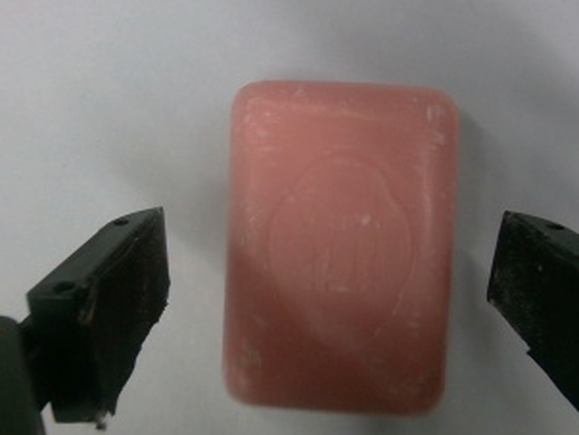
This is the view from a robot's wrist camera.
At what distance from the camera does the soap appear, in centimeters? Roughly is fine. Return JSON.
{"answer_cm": 9}
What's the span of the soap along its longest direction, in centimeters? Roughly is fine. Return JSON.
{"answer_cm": 7}
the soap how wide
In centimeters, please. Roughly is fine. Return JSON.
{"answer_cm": 5}
